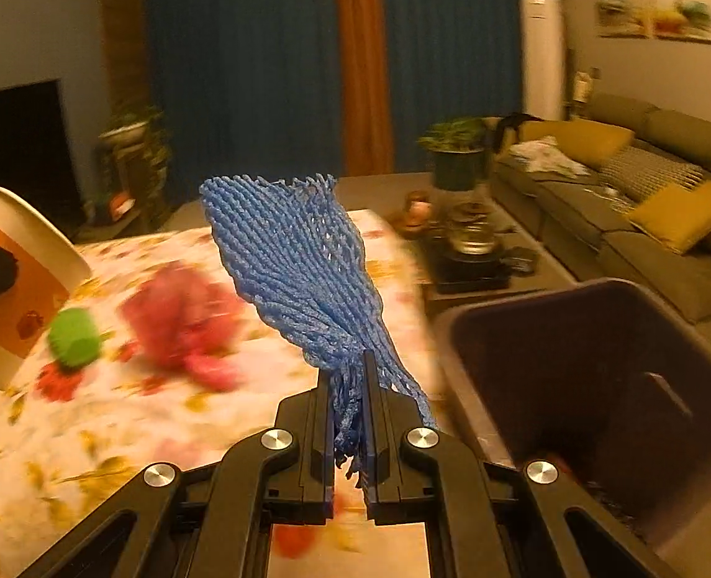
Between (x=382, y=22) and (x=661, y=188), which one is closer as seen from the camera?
(x=661, y=188)

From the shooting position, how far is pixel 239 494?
0.061 meters

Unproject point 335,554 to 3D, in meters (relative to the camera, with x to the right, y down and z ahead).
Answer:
(-0.011, 0.157, 0.187)

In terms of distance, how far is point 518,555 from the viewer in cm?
5.7

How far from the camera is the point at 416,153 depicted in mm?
3157

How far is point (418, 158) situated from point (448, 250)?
2.363m

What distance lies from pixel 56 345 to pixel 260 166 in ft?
10.071

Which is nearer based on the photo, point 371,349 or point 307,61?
point 371,349

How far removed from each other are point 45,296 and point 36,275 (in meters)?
0.011

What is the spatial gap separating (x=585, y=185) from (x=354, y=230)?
216.6cm

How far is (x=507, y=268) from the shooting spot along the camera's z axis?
1.052 m

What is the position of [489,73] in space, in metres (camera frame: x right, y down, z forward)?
(1.169, -1.846, 2.797)

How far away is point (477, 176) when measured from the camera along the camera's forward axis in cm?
133.3

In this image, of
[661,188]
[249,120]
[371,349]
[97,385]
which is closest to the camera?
[371,349]

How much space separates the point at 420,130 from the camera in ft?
10.043

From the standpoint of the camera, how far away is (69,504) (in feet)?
0.635

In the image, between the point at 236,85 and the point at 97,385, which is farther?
the point at 236,85

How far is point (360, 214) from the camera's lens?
2.110ft

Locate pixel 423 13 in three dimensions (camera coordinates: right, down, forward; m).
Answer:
(0.577, -2.260, 2.542)

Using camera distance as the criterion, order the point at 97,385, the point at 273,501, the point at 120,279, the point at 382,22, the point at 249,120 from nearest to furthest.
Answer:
the point at 273,501 → the point at 97,385 → the point at 120,279 → the point at 382,22 → the point at 249,120

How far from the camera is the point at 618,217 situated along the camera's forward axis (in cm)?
145.4

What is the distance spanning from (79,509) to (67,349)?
186 mm

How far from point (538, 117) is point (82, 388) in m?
3.435
